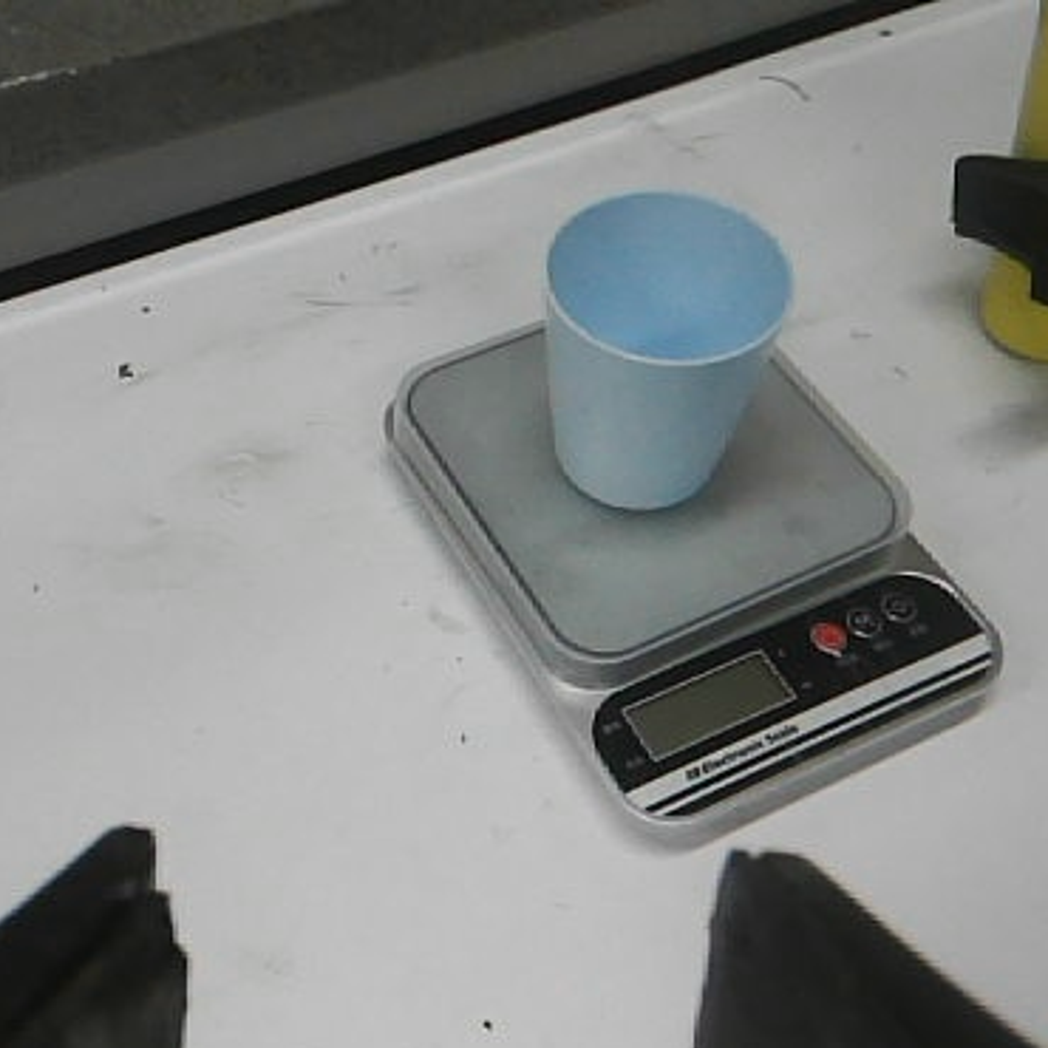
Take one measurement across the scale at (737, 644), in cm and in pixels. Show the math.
Actual size ≈ 14.3 cm
Edge pixels: (522, 649), (855, 438)
Apparent size = √((855 − 522)² + (649 − 438)²) = 394 px
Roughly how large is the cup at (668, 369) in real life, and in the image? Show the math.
Actual size ≈ 9.8 cm
Edge pixels: (668, 194), (668, 505)
Apparent size = 505 − 194 = 311 px
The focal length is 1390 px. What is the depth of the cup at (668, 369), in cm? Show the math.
Depth = focal length × actual size / apparent size = 1390 × 9.8 / 311 = 43.8 cm
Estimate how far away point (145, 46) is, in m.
0.52
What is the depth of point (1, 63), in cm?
51.0
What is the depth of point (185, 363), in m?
0.56
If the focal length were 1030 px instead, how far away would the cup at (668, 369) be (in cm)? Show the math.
Depth = focal length × actual size / apparent size = 1030 × 9.8 / 311 = 32.5 cm
